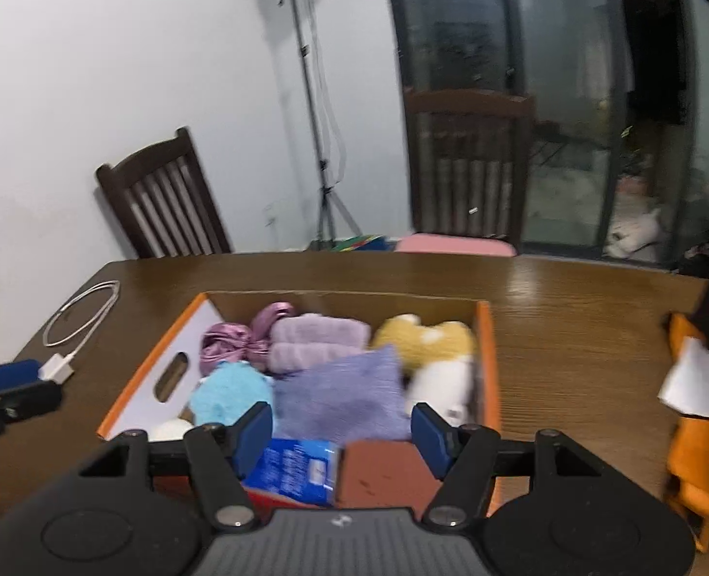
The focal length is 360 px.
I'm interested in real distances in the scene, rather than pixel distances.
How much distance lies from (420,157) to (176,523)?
3.885 ft

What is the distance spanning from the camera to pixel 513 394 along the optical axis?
12.77 inches

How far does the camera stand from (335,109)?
1633mm

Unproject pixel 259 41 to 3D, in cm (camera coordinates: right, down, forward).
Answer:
(-43.3, -119.7, 139.7)

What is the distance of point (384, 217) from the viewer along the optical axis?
6.357ft

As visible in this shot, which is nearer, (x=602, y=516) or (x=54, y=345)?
(x=602, y=516)

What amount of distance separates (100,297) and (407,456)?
0.669 metres

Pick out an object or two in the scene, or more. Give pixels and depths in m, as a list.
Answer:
- box [148,387]: 0.312 m
- lavender cloth [342,397]: 0.297 m

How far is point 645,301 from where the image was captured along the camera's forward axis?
15.99 inches

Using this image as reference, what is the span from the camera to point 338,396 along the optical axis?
298 millimetres

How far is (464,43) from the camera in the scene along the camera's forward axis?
143.3 cm

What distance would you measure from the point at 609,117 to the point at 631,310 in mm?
1716

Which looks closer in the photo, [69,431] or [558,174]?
[69,431]

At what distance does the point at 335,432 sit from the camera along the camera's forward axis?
279 mm

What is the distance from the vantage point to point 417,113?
1.001 m

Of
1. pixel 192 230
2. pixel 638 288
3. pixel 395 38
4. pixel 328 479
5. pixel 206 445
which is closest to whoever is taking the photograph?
pixel 206 445

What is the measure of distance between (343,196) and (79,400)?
1.673 metres

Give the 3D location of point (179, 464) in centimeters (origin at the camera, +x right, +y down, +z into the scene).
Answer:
(-4.6, 4.6, 7.9)
